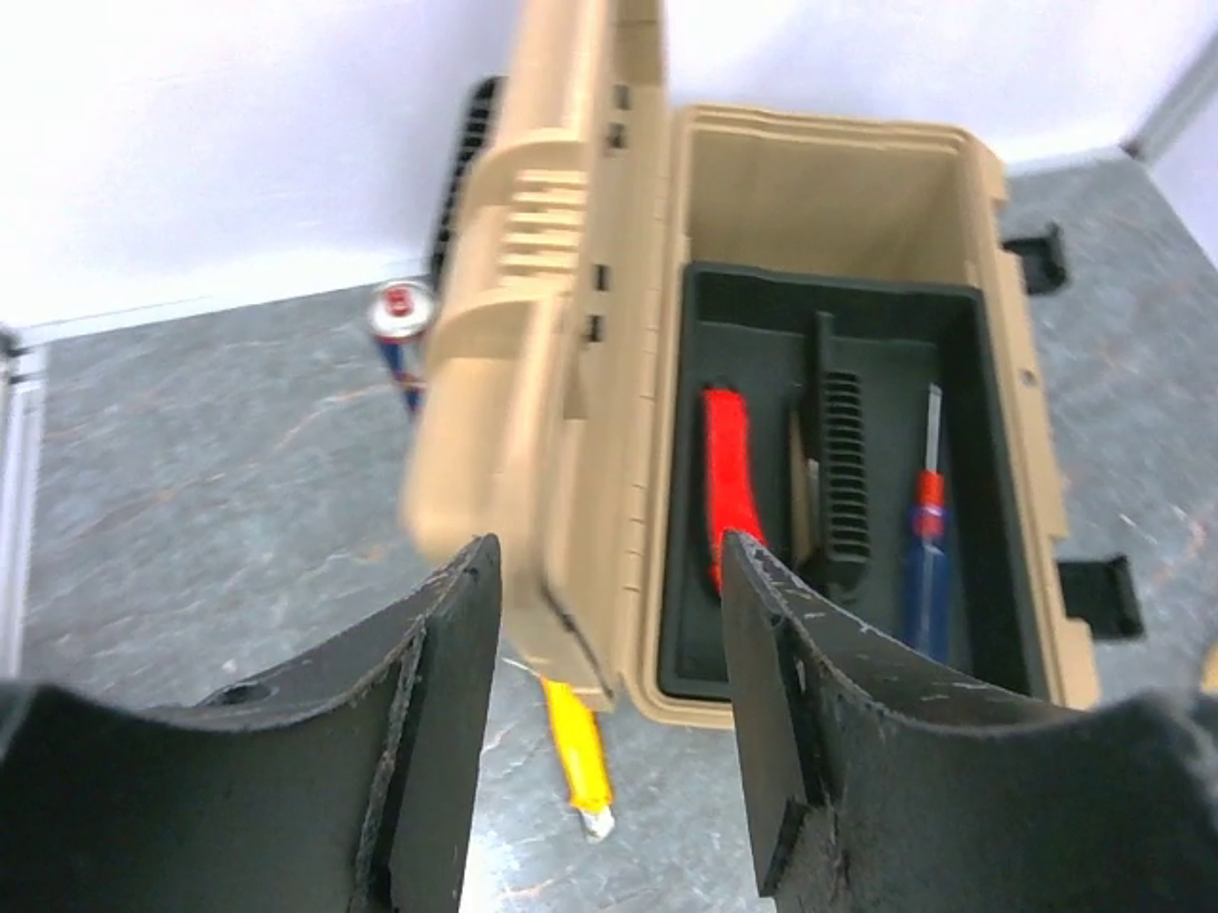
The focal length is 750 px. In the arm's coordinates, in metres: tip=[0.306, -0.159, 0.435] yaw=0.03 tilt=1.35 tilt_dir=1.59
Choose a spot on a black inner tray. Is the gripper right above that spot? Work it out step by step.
Black inner tray: pixel (754, 324)
Going straight down, the gripper lands at: (596, 764)
Offset right in the image ≈ 0.108 m
Offset up in the image ≈ 0.277 m
Image right, in the arm's axes = (cos(yaw), sin(yaw)) = (cos(0.03), sin(0.03)) = (1.000, 0.030)
Image up, in the arm's axes = (-sin(yaw), cos(yaw)) = (-0.030, 1.000)
Move = offset right × image right + offset up × image up = 0.108 × (1.000, 0.030) + 0.277 × (-0.030, 1.000) = (0.100, 0.280) m
Target = tip + move = (0.306, -0.159) + (0.100, 0.280) = (0.406, 0.121) m
Distance to move = √(0.100² + 0.280²) = 0.297 m
Lined up (within 0.02 m)? 0.297 ≥ 0.02, so no
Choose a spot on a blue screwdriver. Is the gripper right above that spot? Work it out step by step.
Blue screwdriver: pixel (923, 632)
Going straight down, the gripper lands at: (596, 764)
Offset right in the image ≈ 0.189 m
Offset up in the image ≈ 0.058 m
Image right, in the arm's axes = (cos(yaw), sin(yaw)) = (cos(0.03), sin(0.03)) = (1.000, 0.030)
Image up, in the arm's axes = (-sin(yaw), cos(yaw)) = (-0.030, 1.000)
Move = offset right × image right + offset up × image up = 0.189 × (1.000, 0.030) + 0.058 × (-0.030, 1.000) = (0.187, 0.064) m
Target = tip + move = (0.306, -0.159) + (0.187, 0.064) = (0.493, -0.095) m
Distance to move = √(0.187² + 0.064²) = 0.198 m
Lined up (within 0.02 m)? 0.198 ≥ 0.02, so no
